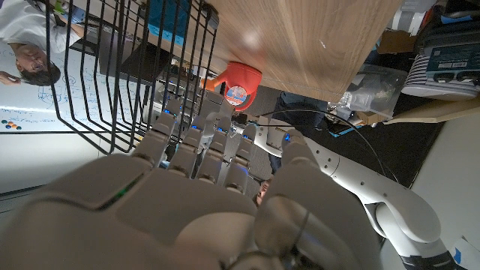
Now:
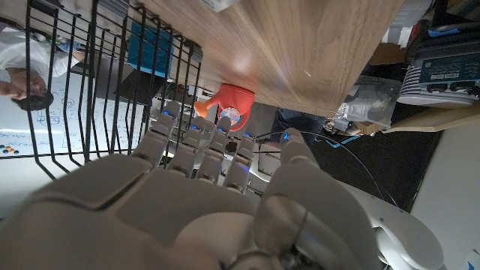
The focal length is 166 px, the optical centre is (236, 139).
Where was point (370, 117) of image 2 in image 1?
[373, 107]
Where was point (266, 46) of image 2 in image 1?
[286, 9]
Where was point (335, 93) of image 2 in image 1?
[346, 69]
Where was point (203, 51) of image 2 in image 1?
[219, 17]
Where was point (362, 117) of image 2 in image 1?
[365, 107]
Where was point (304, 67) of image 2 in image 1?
[320, 35]
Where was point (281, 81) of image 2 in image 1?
[293, 54]
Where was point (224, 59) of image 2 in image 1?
[239, 28]
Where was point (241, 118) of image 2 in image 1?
[247, 98]
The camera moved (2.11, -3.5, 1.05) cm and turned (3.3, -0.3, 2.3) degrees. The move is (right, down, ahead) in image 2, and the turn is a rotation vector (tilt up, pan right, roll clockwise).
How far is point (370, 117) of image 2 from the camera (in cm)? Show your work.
Same point in image 1: (373, 107)
Lens distortion: small
With the camera's turn undone = (373, 107) rotated by (-3.3, 0.3, -2.3) degrees = (372, 111)
Shift in y = 111 − 117 = -6 px, too small to triangulate
Estimated depth ≈ 111.0 cm
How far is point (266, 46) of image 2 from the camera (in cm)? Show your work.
Same point in image 1: (286, 9)
Lens distortion: small, but non-square pixels can throw off triangulation
Estimated depth ≈ 21.1 cm
